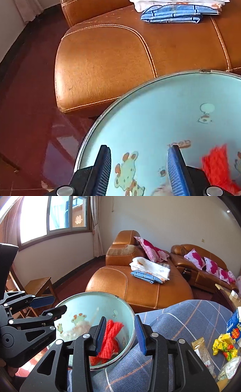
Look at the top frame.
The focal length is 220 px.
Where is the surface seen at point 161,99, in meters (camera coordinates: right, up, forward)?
(0.048, -0.002, 0.255)

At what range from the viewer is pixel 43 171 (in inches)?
37.33

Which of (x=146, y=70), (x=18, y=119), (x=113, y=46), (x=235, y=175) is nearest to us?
(x=235, y=175)

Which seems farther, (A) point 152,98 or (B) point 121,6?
(B) point 121,6

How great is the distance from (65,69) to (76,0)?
0.402 m

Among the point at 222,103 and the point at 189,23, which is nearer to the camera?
the point at 222,103

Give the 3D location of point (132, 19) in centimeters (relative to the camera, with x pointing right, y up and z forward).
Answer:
(4.6, 31.2, 81.9)

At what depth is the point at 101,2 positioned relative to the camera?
3.144 ft

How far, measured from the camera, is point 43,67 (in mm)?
1640

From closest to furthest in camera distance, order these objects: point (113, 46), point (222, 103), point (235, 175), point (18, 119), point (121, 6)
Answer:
point (222, 103), point (235, 175), point (113, 46), point (121, 6), point (18, 119)

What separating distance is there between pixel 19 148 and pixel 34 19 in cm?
175.1

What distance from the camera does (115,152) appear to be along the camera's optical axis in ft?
0.820

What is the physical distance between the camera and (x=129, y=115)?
24.6cm

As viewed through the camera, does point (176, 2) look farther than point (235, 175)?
Yes

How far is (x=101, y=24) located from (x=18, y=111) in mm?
857

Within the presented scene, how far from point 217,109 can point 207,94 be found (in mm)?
28

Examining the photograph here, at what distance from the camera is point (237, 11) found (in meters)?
0.694

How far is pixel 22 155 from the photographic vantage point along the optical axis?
1059mm

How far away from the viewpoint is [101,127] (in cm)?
22.1

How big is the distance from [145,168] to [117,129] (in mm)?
110

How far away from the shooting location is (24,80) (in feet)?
5.226

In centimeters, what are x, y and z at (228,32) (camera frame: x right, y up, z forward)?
(37.3, 22.9, 66.1)

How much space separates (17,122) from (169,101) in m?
1.235
